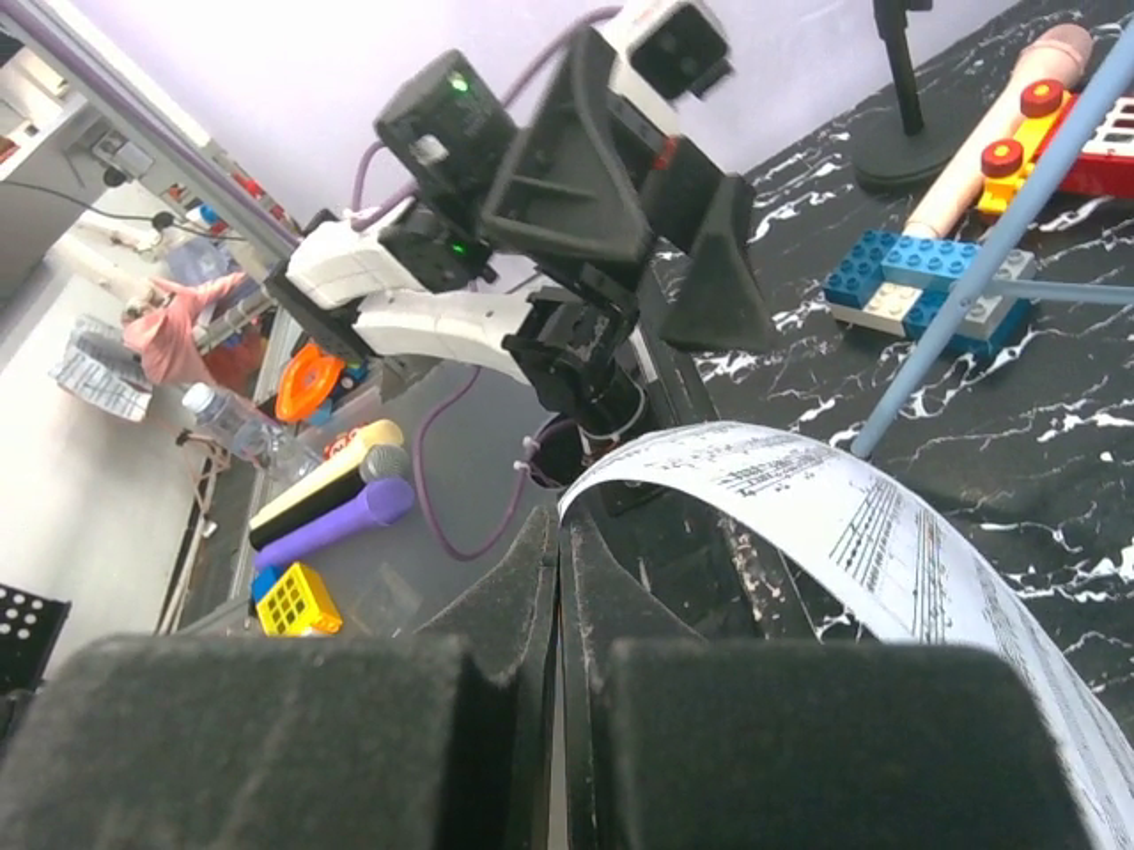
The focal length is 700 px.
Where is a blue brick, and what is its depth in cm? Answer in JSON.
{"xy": [927, 264], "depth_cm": 50.3}
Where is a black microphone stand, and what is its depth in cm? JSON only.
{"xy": [904, 149], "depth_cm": 61.9}
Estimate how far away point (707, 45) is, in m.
0.350
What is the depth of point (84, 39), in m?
0.621
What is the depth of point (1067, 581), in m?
0.378
